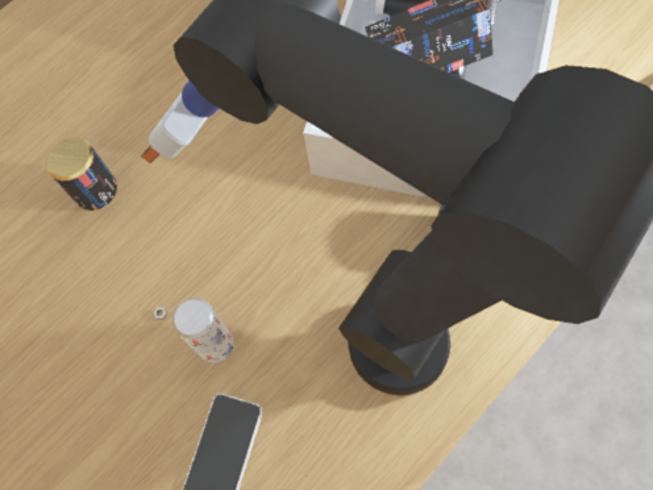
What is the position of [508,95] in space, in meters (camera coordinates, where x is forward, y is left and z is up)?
(1.068, -0.282, 0.234)

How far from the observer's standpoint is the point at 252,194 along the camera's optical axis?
1.03 metres

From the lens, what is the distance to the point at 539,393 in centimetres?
174.1

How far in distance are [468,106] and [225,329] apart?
0.56 m

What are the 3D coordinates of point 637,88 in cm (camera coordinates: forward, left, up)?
(37.2, -16.6, 8.4)

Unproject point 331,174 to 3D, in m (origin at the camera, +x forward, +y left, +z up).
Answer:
(1.024, -0.005, 0.108)

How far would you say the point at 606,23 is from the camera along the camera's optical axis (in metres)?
1.11

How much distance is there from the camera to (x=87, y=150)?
959 millimetres

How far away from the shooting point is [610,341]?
1780mm

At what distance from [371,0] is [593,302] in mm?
923

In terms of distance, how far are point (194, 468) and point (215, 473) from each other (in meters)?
0.03

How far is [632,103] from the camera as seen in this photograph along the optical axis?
369 mm

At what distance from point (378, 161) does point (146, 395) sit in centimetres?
60.1

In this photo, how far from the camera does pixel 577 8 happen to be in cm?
112.8

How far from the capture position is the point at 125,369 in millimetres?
938

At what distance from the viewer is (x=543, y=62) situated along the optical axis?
947mm
